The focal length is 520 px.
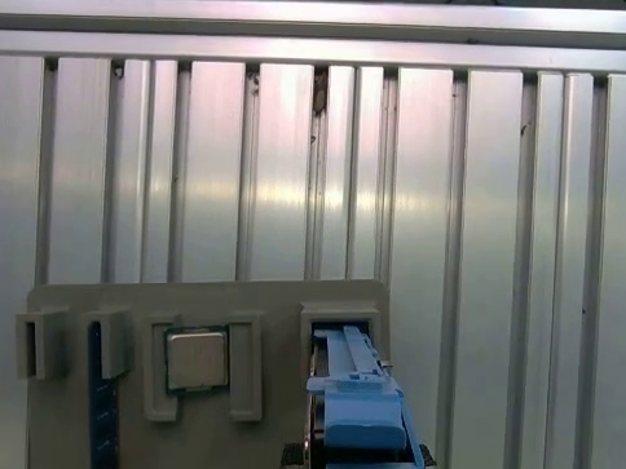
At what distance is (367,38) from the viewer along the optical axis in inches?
12.10

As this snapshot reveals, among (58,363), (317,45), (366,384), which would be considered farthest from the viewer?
(317,45)

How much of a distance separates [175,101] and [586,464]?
318 millimetres

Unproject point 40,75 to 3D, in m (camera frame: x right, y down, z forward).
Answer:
(-0.161, -0.094, 0.309)

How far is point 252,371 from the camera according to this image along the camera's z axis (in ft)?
0.908

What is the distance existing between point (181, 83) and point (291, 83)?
66 millimetres

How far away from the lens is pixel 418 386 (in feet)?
0.950

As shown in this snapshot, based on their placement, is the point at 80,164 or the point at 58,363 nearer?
the point at 58,363

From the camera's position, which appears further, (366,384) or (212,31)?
(212,31)

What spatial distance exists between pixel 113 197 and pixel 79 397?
11.8 centimetres

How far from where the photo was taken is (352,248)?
0.297 metres

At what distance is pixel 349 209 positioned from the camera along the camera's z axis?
299mm

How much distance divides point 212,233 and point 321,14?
5.55 inches

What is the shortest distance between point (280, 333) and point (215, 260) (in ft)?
0.188

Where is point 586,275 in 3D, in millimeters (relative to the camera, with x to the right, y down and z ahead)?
(158, 24, 292)

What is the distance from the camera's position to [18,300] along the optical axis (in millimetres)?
301

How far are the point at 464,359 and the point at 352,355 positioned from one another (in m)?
0.140

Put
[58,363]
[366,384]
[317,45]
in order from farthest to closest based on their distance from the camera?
[317,45] → [58,363] → [366,384]

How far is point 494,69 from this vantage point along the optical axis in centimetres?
30.0

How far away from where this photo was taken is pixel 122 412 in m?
0.286

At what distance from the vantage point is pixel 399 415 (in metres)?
0.117

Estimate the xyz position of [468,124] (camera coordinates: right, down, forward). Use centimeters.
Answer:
(9.0, -6.3, 29.8)

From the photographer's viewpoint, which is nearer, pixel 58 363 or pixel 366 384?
pixel 366 384
